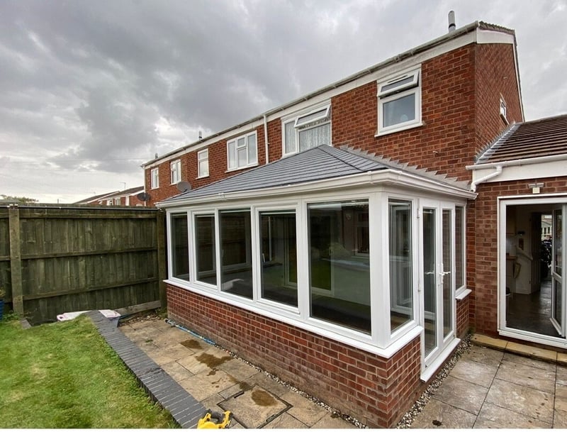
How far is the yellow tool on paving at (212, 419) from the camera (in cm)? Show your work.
Endpoints: (198, 420), (231, 420)
True size ≈ 29.4 cm
Size in pixels = 231 - 198 = 33 px
Focal length ≈ 280 px
Depth = focal length × true size / size in pixels = 280 × 29.4 / 33 = 249.5 cm
